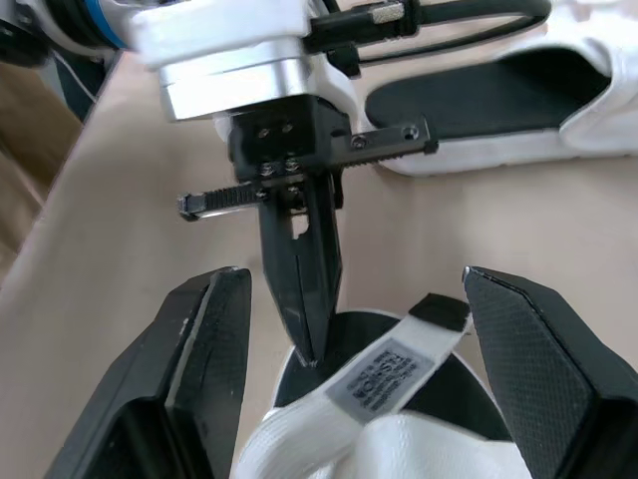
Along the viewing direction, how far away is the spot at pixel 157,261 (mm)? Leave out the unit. 222
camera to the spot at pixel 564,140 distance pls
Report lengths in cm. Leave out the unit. 22.4
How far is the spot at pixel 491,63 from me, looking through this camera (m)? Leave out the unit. 0.273
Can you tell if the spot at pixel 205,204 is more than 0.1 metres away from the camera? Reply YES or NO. YES.
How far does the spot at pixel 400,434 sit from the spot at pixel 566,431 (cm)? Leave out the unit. 5.3
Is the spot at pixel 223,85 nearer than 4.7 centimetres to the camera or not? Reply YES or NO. NO.
